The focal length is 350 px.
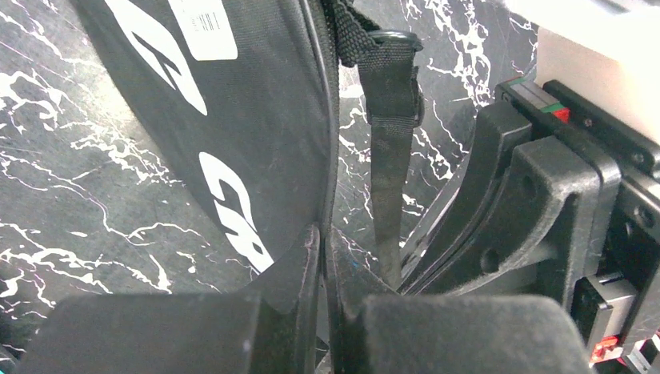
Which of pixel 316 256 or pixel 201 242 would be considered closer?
pixel 316 256

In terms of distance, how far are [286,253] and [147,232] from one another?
0.241 metres

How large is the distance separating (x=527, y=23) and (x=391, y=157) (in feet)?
1.348

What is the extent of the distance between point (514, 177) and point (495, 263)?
0.033 meters

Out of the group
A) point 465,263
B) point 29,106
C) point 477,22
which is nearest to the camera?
point 465,263

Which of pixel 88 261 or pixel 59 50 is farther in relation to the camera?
pixel 88 261

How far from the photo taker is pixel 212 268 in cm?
32.9

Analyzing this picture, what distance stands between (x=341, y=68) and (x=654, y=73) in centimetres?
28.0

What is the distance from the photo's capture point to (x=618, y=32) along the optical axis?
77 millimetres

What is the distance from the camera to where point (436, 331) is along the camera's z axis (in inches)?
1.22

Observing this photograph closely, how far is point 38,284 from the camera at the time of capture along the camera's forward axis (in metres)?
0.270

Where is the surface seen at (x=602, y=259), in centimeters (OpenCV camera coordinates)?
(9.4, 2.5, 11.8)

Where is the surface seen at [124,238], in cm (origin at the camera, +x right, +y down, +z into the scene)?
(-17.5, 4.4, 29.1)

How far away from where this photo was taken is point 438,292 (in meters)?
0.147

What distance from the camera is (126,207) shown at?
28.7 cm

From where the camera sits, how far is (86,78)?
0.257 meters

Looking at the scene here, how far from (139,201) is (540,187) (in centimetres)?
29.3

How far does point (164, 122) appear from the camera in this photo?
259 millimetres

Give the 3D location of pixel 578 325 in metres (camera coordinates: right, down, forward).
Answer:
(0.093, 0.052, 0.129)

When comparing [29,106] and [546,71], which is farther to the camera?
[29,106]

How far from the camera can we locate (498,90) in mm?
132

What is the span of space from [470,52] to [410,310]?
0.442 metres

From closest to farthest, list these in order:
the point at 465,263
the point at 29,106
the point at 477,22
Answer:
the point at 465,263
the point at 29,106
the point at 477,22
